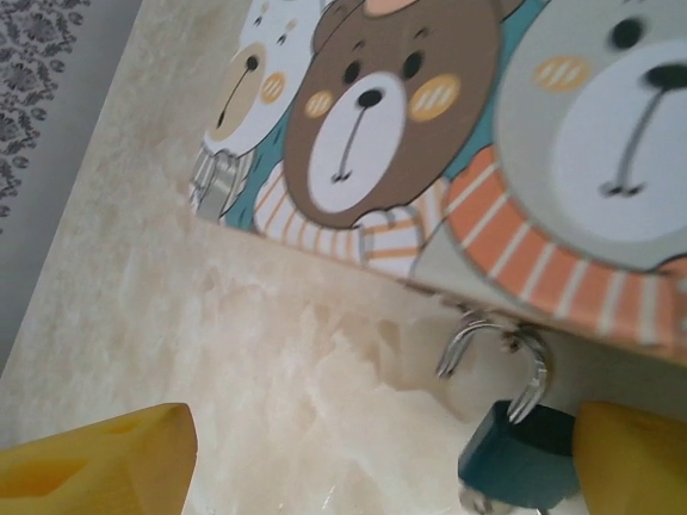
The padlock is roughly 2.3 centimetres across.
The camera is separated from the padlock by 9.7 centimetres.
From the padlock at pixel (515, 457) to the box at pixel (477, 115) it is 7.1 centimetres.
